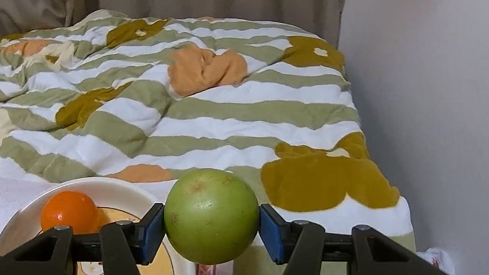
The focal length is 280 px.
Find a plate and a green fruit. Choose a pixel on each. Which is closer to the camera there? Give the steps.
Plate: pixel (120, 200), depth ≈ 26.4 cm
Green fruit: pixel (211, 210), depth ≈ 11.5 cm
Depths: 11.5 < 26.4
Closer to the camera: green fruit
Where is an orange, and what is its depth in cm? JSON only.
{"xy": [74, 209], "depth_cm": 22.8}
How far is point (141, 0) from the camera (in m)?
1.196
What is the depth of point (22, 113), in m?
0.675
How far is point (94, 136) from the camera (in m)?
0.558
